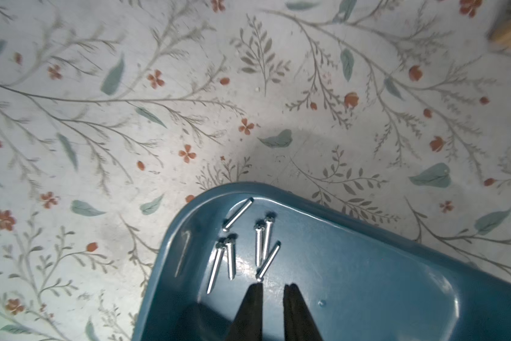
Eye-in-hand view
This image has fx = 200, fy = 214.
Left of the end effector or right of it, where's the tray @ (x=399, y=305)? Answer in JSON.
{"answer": "right"}
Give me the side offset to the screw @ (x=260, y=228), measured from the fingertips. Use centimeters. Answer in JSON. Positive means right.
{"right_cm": -1.4}
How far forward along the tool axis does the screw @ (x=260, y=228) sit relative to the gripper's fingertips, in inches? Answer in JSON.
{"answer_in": 2.9}
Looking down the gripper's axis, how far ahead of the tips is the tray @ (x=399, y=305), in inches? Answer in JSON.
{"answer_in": 2.0}
